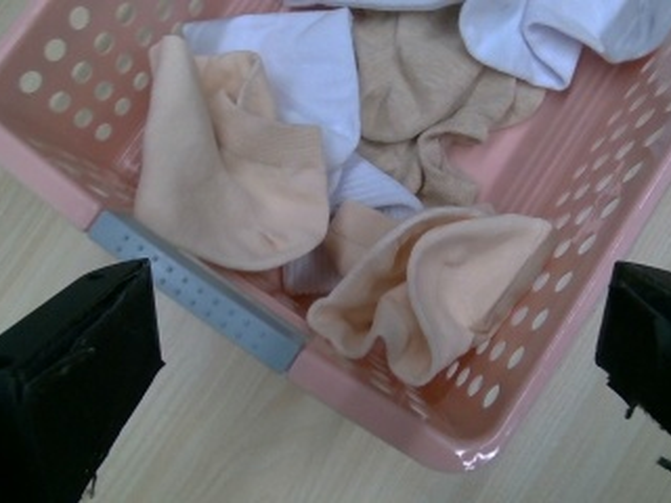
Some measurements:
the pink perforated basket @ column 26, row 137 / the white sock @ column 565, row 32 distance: 232 mm
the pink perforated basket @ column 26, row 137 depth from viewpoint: 162 mm
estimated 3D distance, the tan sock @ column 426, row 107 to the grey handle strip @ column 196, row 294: 135 mm
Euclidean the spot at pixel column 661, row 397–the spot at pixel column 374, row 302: 107 mm
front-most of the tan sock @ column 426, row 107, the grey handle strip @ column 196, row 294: the grey handle strip
